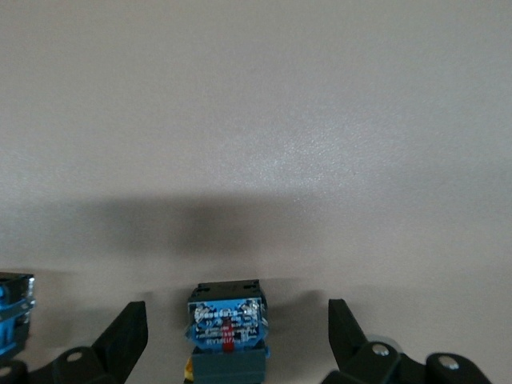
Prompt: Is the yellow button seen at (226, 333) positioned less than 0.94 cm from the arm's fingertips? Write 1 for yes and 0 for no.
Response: 0

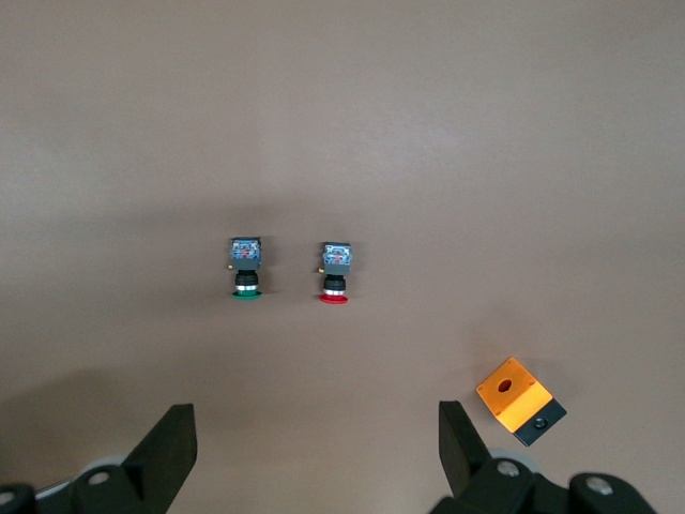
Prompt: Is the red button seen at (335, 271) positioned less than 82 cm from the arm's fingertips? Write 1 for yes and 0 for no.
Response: 1

